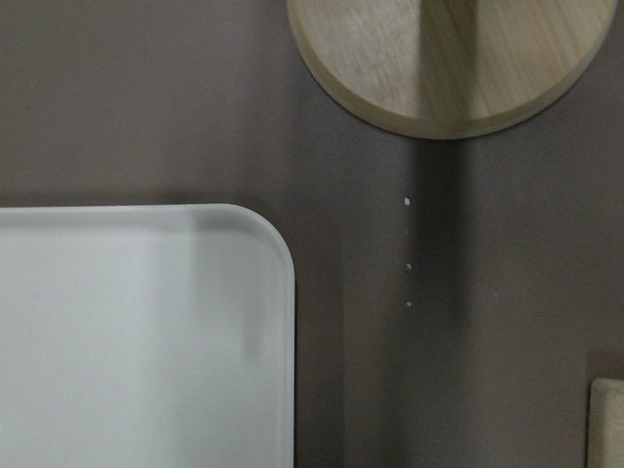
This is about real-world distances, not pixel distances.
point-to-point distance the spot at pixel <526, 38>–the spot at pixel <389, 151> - 75 mm.
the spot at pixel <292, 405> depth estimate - 207 mm.
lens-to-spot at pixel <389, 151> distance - 212 mm.
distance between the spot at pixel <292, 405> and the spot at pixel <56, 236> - 147 mm.
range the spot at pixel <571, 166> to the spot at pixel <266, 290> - 149 mm.
